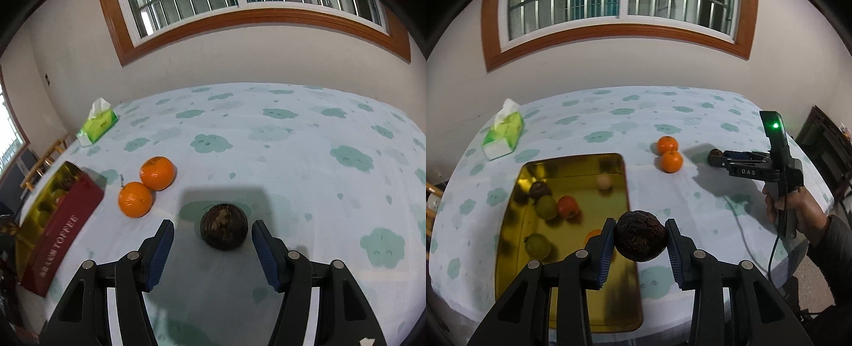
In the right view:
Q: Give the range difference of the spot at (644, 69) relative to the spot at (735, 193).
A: 42.2cm
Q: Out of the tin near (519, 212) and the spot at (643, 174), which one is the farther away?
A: the spot at (643, 174)
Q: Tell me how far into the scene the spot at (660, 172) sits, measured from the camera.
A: 29.1cm
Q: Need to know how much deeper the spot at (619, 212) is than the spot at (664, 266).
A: 4.7cm
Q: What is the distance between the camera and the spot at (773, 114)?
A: 15.4cm
